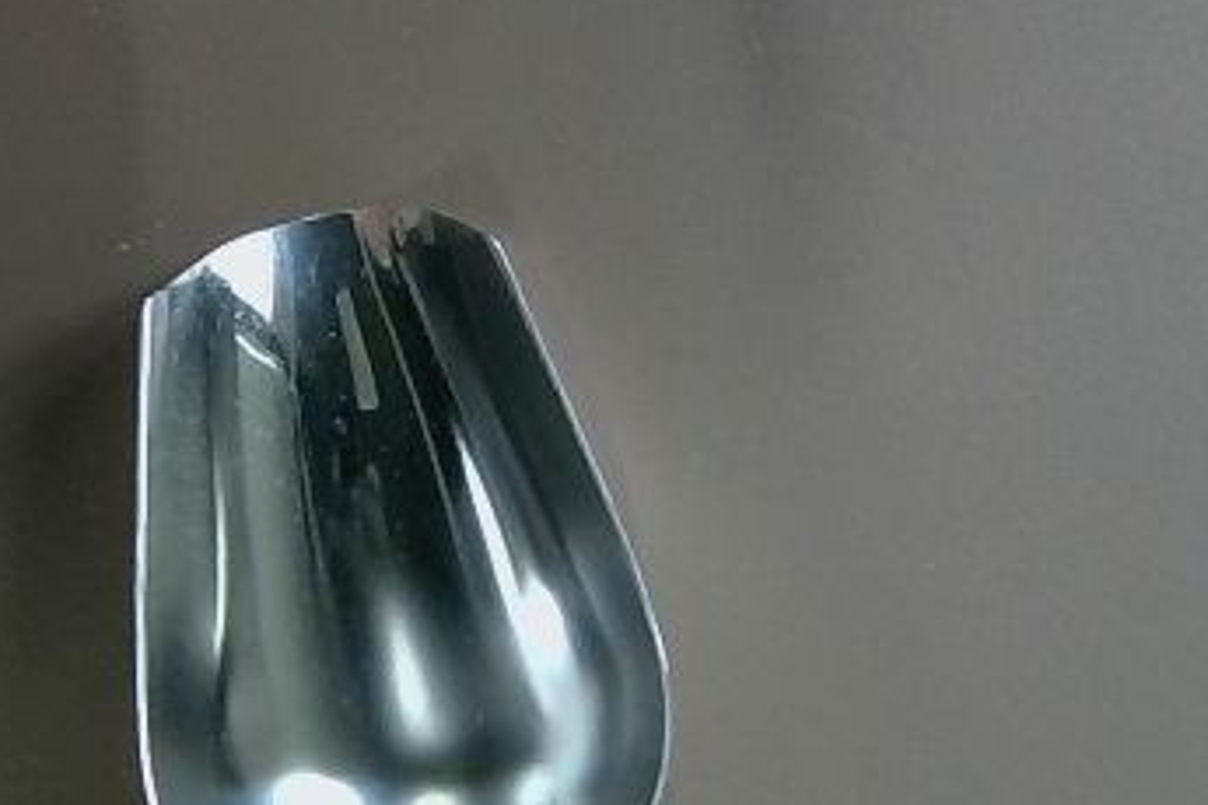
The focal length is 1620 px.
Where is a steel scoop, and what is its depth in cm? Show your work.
Location: (400, 652)
Edges: (141, 736), (667, 736)
Size in pixels = 667 - 141 = 526 px
Actual size ≈ 9.8 cm
Depth = focal length * actual size / size in pixels = 1620 * 9.8 / 526 = 30.2 cm
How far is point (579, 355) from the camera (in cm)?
33.6
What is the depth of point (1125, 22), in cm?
33.6
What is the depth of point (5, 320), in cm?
33.1
